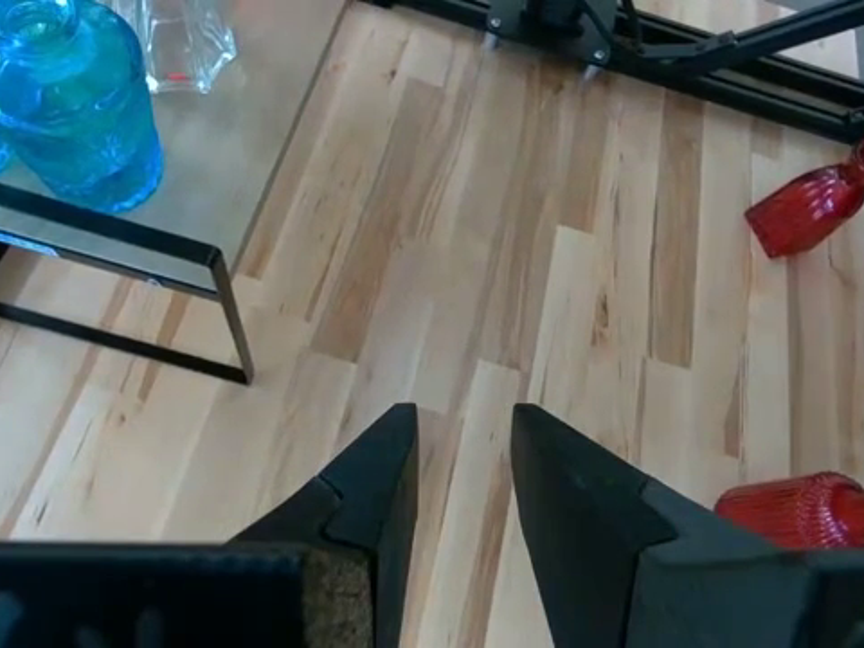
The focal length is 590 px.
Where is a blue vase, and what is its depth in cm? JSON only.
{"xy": [49, 56], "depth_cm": 22.6}
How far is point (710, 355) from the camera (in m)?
0.489
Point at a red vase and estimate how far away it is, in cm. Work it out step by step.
Pixel: (794, 218)
Opposite edges: (809, 173), (842, 223)
Size in the image = √((842 − 809)² + (223 − 173)²) = 60 px
True size ≈ 5.0 cm
Distance from the camera = focal length × true size ÷ size in the image = 590 × 5.0 ÷ 60 = 49.2 cm
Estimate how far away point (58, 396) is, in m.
0.397
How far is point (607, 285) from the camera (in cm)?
49.8
